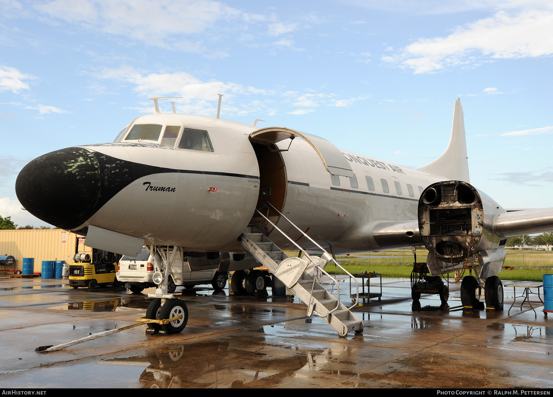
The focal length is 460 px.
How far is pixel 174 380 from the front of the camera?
18.6ft

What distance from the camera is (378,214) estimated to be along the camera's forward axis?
1364cm

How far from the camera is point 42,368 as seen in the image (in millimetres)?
6289

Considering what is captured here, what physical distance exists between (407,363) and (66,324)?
769cm

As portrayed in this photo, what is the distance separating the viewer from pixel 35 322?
10594 millimetres

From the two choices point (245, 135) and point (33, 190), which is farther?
point (245, 135)

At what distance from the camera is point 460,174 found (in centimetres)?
2075

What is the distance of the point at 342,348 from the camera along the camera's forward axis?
24.9 feet

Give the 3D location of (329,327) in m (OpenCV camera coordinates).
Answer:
(1.14, 2.79, 9.87)

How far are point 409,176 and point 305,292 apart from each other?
9009 millimetres

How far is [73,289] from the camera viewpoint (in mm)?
19641

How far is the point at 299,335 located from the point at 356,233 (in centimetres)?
467

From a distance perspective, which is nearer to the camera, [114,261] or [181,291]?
[181,291]

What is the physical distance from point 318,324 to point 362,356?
332 centimetres

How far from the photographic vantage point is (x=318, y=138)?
9781mm

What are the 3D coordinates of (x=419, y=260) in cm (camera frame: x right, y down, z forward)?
(1360, 589, 4356)

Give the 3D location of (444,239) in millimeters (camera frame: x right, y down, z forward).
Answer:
(3854, 947, 10508)

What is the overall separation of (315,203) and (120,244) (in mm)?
4825

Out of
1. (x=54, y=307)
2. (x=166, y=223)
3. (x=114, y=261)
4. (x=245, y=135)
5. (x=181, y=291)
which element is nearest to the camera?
(x=166, y=223)

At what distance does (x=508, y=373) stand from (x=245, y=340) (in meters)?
4.29

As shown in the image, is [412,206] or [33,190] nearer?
[33,190]

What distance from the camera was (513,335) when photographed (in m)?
8.93

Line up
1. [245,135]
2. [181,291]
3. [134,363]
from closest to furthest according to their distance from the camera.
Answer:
[134,363]
[245,135]
[181,291]
